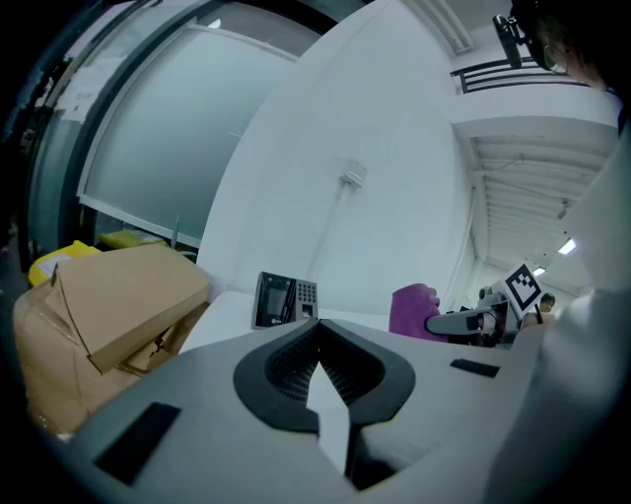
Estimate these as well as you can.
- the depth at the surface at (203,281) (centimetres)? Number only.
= 28.0
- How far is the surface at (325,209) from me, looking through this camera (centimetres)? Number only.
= 49.6
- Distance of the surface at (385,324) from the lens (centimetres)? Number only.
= 57.7
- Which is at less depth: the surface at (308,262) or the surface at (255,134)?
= surface at (255,134)
